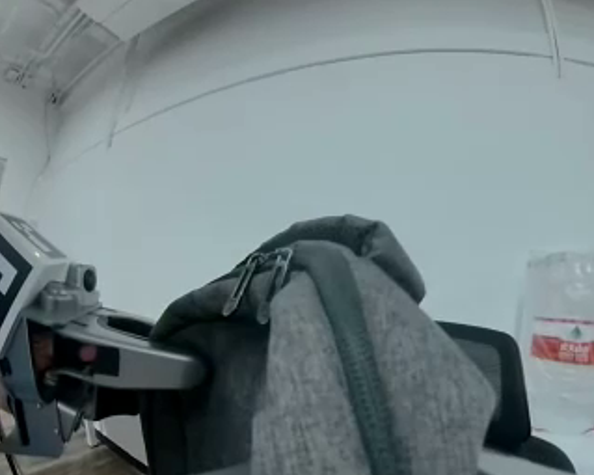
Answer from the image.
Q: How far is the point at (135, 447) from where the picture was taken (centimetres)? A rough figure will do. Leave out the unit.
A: 118
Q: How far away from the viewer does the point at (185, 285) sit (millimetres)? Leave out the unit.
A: 1185
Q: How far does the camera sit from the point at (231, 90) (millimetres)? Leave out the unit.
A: 1331
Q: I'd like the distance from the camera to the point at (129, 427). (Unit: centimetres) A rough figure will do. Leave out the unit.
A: 120
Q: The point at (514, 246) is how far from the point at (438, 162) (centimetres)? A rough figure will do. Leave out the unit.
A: 34
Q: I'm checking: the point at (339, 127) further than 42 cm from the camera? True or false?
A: True.
